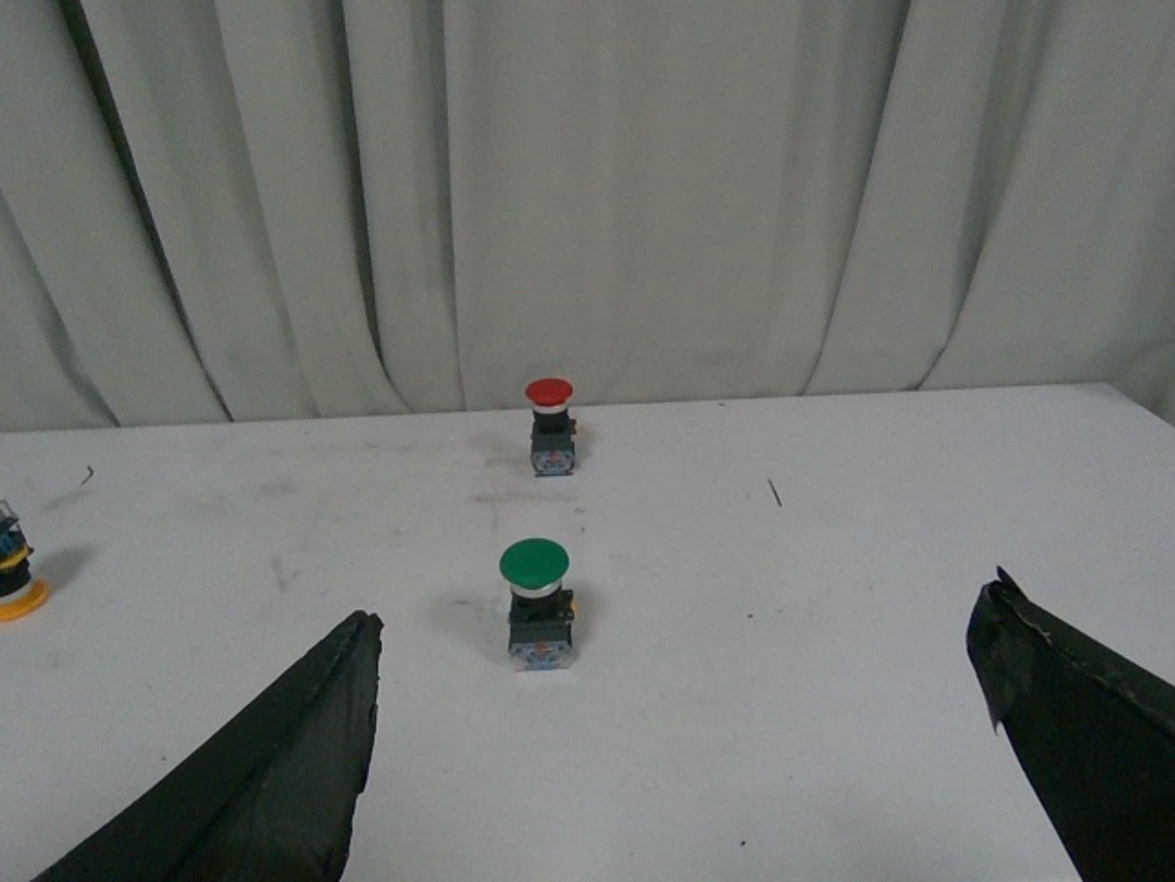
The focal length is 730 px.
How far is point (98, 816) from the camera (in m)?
0.36
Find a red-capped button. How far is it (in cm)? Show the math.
Location: (548, 394)
Opposite edges: (525, 392), (571, 392)
Span in the image = 571 - 525 = 46 px
Actual span ≈ 3.7 cm
Depth = focal length × actual span / span in the image = 730 × 3.7 / 46 = 58.7 cm
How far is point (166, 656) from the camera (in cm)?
45.0
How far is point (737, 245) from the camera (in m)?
0.61
